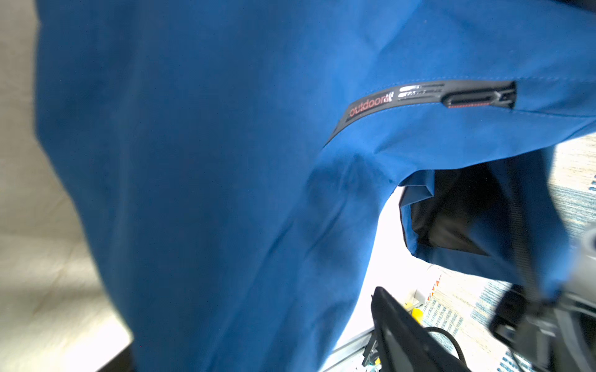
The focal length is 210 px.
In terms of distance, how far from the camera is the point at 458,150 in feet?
0.504

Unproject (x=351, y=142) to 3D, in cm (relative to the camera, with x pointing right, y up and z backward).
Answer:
(4.4, 2.4, -14.0)

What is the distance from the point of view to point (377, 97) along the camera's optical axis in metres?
0.119

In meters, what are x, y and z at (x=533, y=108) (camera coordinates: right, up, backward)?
(0.146, 0.039, -0.124)

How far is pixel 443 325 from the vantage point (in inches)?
24.50

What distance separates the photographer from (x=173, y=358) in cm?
6.0

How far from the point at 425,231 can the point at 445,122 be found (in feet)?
0.801

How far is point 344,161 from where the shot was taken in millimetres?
145

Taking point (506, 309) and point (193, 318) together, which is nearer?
point (193, 318)

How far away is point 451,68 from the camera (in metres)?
0.117

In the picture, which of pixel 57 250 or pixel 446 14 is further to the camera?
pixel 446 14

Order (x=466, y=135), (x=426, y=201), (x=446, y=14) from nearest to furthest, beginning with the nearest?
(x=446, y=14) → (x=466, y=135) → (x=426, y=201)

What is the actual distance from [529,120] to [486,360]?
73.8cm

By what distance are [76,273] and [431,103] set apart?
0.638ft

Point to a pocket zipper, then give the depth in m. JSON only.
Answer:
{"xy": [471, 98], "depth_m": 0.125}

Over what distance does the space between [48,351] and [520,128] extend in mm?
270

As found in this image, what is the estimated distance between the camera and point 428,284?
1.744 ft

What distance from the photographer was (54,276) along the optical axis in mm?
77
